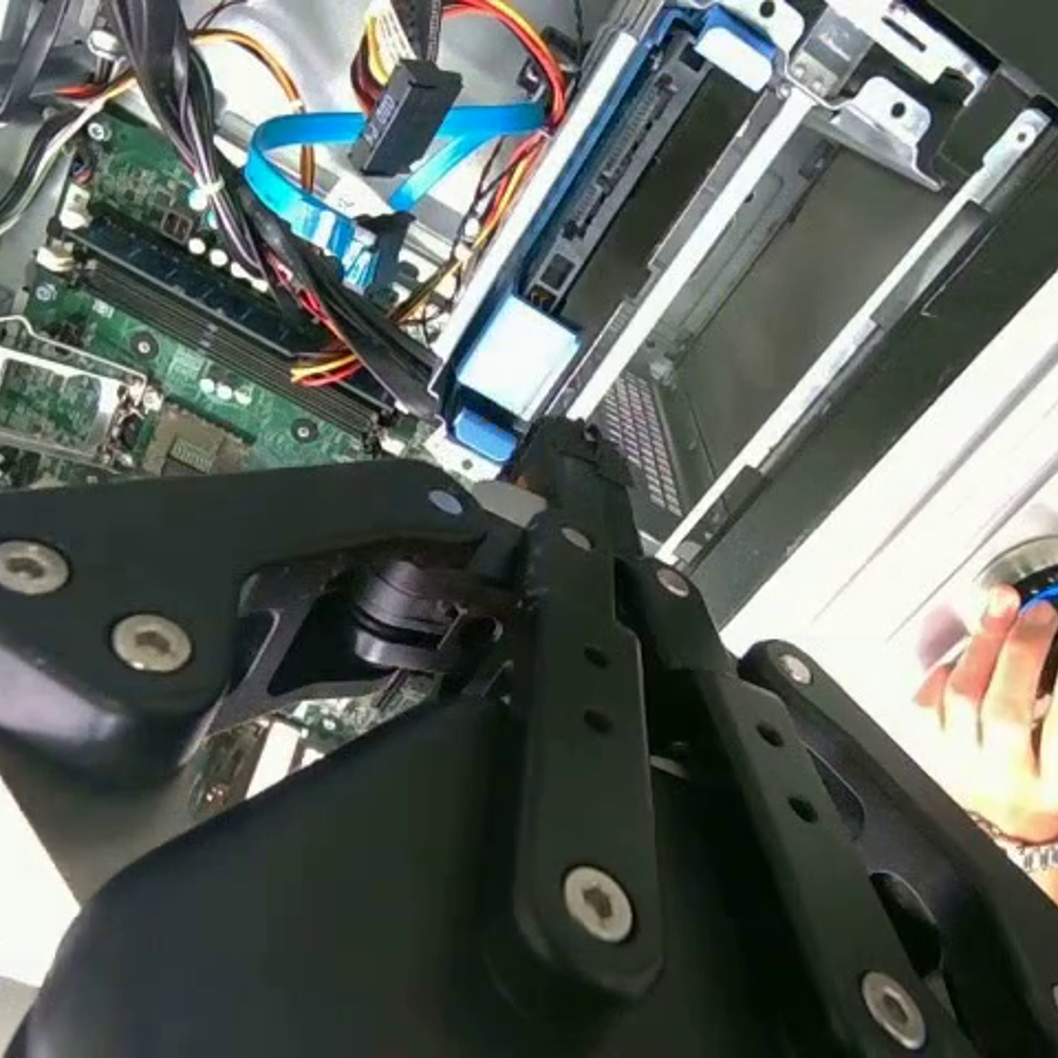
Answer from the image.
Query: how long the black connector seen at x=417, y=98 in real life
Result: about 2.4 centimetres
